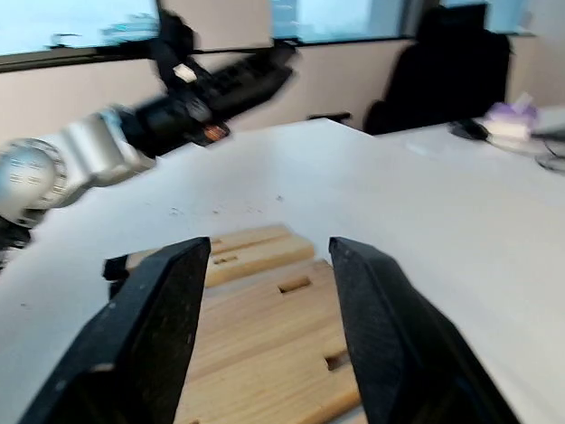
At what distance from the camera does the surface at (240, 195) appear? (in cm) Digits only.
50.3
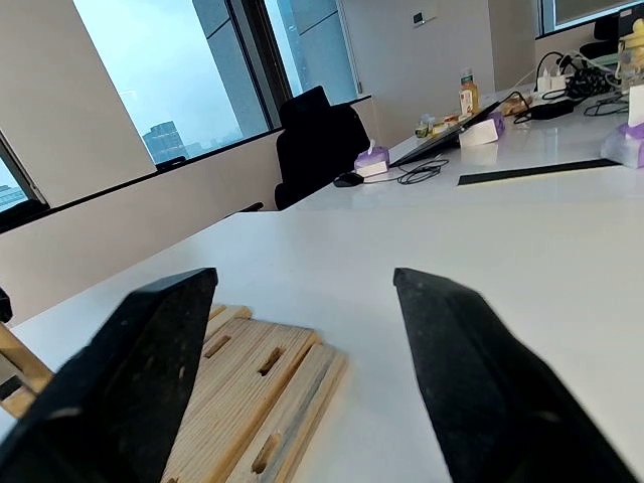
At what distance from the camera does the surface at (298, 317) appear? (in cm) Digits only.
38.7
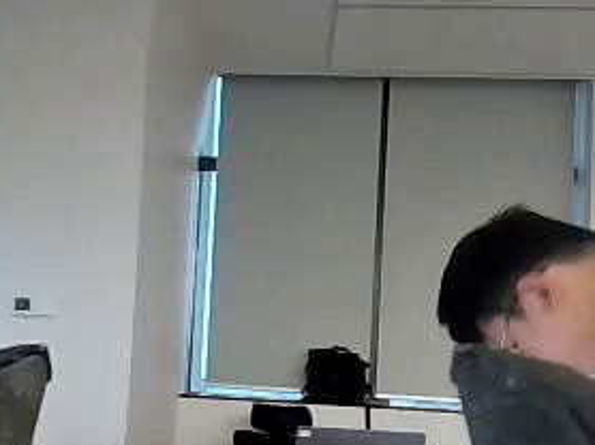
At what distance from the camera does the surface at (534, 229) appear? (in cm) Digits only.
94.4
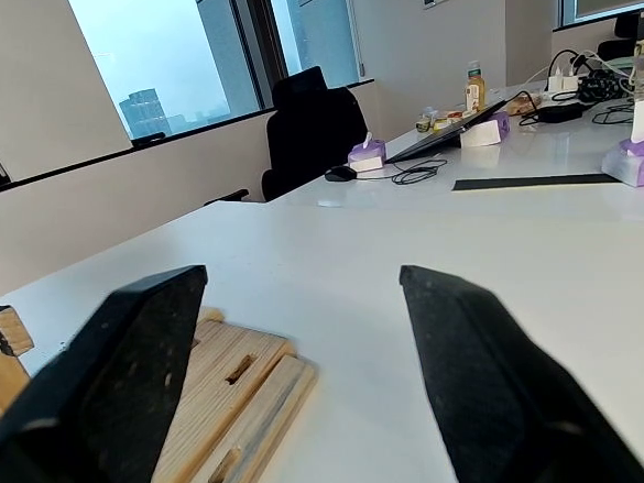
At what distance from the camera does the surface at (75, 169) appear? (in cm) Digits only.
121.9
